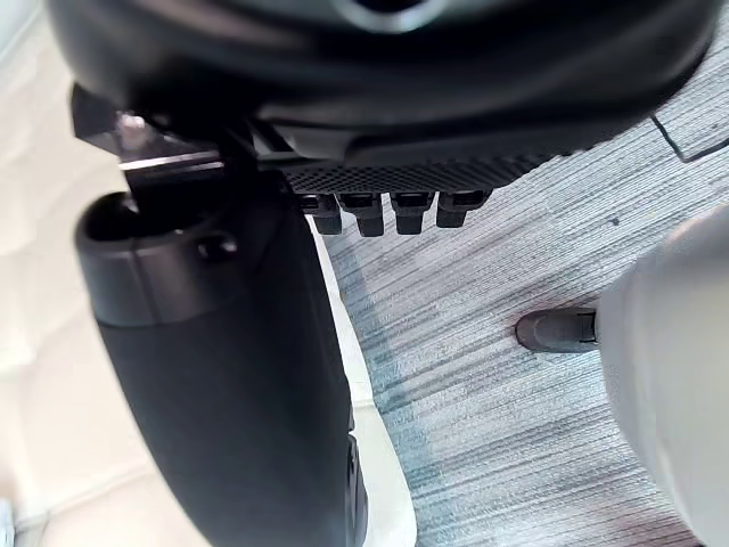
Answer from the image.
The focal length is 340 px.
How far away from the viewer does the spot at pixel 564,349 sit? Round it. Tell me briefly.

The distance between the lens and the spot at pixel 564,349 is 53 cm.

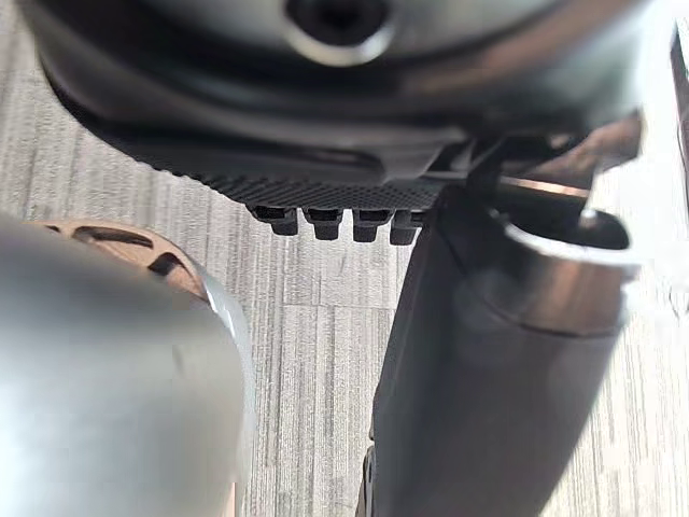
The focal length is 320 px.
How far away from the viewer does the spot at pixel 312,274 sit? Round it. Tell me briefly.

The distance between the lens and the spot at pixel 312,274 is 61 cm.

